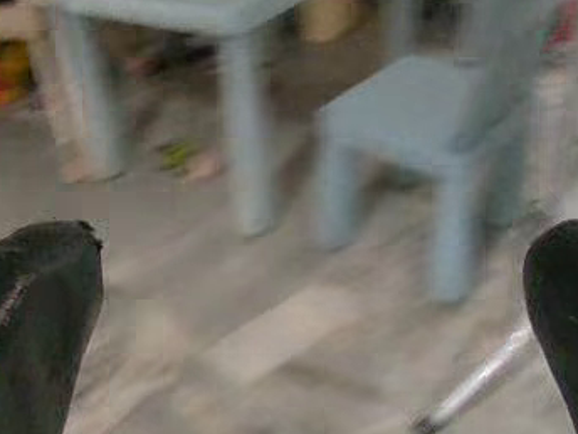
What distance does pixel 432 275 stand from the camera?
113.9 centimetres

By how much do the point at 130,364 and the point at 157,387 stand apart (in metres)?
0.068

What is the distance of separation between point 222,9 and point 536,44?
48.0cm

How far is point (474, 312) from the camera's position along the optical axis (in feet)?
3.679

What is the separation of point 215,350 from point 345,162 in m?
0.376

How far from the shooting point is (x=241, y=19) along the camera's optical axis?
42.24 inches

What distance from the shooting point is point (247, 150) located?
3.923ft

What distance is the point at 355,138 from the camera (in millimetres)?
1123

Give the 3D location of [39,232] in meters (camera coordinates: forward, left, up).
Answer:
(0.084, 0.031, -0.002)

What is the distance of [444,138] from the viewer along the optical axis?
3.438ft

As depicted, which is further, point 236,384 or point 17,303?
point 236,384

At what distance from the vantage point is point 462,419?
37.78 inches

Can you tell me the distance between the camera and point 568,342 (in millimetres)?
91

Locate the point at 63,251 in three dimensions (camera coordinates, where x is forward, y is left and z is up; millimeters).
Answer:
(84, 28, -4)

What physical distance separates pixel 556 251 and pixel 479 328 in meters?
1.046

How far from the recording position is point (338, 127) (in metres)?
1.136

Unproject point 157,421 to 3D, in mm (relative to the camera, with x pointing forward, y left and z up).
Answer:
(975, 188, -291)

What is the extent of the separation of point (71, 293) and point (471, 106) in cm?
96.5
